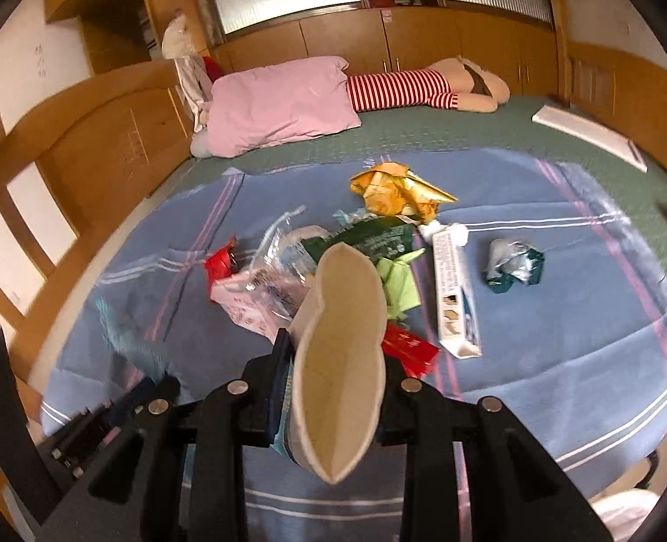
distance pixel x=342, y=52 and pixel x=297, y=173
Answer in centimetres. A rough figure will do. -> 93cm
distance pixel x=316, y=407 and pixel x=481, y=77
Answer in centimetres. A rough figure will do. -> 114cm
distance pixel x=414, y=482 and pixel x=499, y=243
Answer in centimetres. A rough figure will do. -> 27cm
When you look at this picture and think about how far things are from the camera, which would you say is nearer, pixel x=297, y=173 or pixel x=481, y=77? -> pixel x=297, y=173
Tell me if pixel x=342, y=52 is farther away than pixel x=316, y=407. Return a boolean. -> true
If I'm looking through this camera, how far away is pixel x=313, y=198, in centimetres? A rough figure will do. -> 46cm
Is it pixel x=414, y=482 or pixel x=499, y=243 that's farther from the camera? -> pixel x=499, y=243
